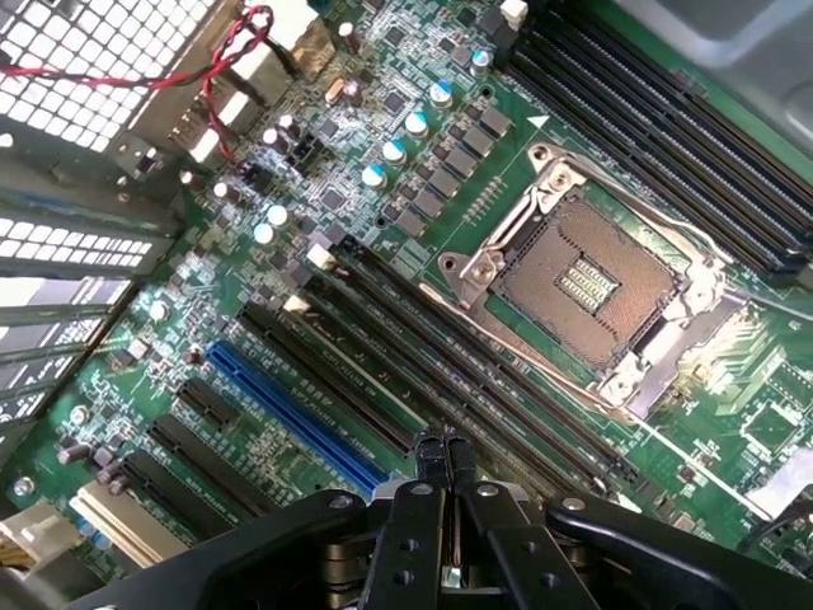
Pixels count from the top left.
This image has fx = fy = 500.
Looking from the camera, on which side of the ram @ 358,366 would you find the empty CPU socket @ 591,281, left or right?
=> right
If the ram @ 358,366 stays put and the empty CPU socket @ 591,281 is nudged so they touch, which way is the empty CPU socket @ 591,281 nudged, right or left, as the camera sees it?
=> left
